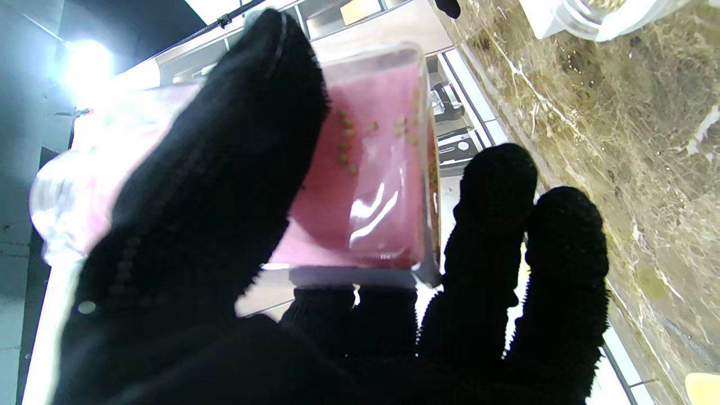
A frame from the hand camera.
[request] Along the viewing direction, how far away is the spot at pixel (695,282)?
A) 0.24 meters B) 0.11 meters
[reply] A) 0.24 meters
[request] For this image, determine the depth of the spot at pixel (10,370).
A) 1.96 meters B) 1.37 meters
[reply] B) 1.37 meters
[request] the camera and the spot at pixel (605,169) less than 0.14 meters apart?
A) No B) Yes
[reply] A) No
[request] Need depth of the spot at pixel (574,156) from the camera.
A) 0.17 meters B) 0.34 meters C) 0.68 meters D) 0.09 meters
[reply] B) 0.34 meters
